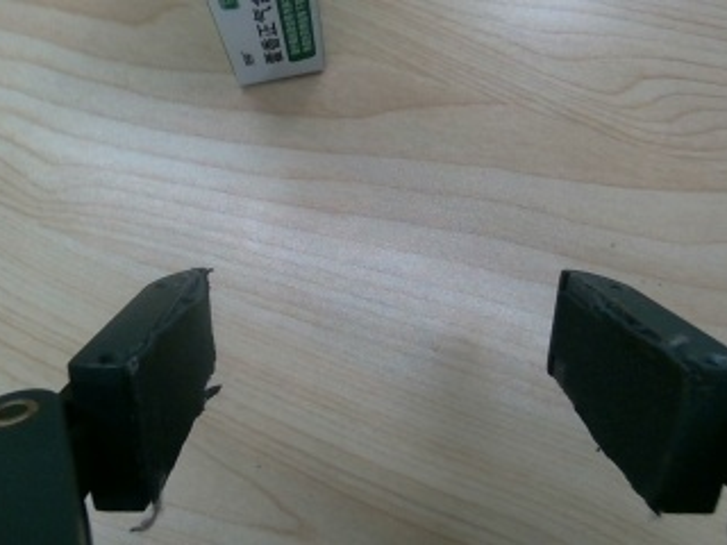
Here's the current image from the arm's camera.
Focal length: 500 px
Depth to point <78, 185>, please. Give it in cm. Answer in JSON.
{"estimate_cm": 14.2}
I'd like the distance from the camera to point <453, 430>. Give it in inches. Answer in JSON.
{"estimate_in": 5.1}
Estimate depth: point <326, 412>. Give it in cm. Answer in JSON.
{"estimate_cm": 12.9}
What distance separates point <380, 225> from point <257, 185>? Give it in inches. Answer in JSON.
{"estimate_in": 1.5}
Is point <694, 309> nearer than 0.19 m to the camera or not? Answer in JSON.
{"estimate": true}
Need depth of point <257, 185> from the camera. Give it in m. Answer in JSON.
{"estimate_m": 0.145}
